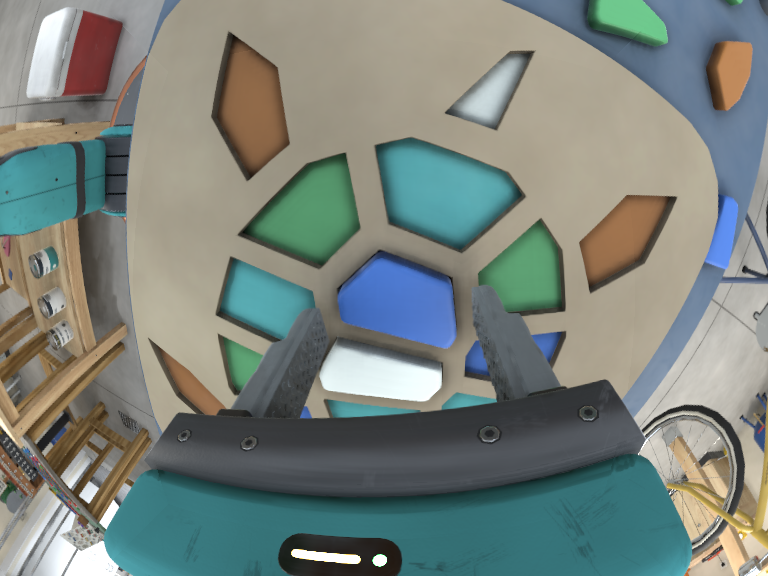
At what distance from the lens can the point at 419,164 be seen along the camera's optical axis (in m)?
0.142

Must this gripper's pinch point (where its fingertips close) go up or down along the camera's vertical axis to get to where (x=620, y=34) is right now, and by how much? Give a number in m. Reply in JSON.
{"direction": "up", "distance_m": 0.169}

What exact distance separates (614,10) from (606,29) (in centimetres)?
1.5

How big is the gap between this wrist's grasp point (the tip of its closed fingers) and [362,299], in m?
0.019

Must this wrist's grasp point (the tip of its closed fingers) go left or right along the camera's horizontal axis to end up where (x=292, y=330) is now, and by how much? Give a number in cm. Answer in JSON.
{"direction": "left", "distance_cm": 4.6}

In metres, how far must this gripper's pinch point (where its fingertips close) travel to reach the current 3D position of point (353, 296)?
0.024

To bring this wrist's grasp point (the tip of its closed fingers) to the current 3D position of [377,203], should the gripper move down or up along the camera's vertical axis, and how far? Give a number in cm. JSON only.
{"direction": "up", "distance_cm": 5.3}

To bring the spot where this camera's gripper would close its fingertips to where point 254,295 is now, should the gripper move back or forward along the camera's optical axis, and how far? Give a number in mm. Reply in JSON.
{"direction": "forward", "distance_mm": 26}

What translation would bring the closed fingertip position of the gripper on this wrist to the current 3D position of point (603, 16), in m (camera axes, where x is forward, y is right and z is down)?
(-0.048, 0.119, -0.169)

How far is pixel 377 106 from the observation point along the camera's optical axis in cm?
12.7

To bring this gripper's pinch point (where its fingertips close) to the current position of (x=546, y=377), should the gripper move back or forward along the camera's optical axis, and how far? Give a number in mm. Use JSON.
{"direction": "back", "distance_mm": 73}

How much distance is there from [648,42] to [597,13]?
4.8 cm

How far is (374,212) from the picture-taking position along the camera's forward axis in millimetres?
148

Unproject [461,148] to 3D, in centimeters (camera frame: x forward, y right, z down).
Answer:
(13.2, 3.5, -6.3)

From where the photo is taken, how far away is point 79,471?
7.087 ft

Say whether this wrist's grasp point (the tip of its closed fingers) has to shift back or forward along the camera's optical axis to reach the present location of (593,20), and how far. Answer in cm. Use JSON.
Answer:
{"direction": "back", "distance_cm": 4.2}

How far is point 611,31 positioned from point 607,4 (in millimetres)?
18

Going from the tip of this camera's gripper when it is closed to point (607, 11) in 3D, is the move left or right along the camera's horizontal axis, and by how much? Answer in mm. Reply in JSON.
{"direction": "right", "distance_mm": 123}

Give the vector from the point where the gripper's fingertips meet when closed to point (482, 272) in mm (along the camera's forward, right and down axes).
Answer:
(10, 46, -21)

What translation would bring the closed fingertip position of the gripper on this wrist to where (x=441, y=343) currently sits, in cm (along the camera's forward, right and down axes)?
(1.3, 2.4, 1.6)
